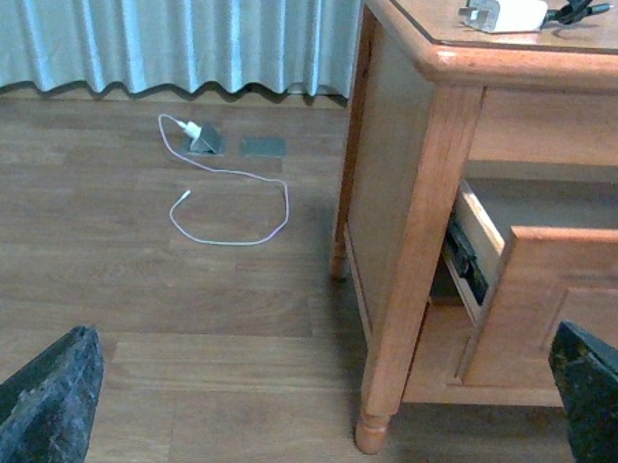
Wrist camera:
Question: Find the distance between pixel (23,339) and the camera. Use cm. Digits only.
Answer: 81

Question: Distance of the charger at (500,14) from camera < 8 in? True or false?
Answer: False

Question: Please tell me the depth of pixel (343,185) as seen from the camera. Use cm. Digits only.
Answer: 89

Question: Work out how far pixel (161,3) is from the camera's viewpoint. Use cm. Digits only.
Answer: 157

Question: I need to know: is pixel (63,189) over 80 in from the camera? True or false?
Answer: False

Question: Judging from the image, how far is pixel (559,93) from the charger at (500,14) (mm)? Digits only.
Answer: 74

